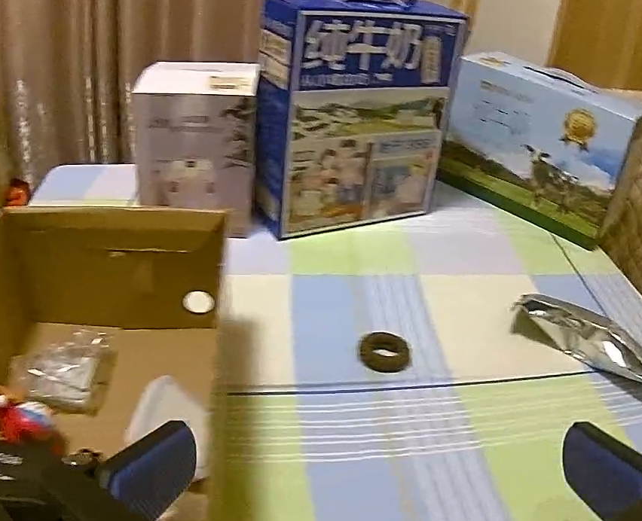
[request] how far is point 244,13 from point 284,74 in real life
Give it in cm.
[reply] 108.5
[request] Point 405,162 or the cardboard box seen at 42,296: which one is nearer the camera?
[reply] cardboard box seen at 42,296
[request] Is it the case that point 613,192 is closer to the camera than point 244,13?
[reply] yep
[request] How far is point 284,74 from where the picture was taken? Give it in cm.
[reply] 57.8
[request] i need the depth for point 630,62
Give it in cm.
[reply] 81.3
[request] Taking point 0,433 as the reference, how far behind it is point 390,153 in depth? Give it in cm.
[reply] 29.1
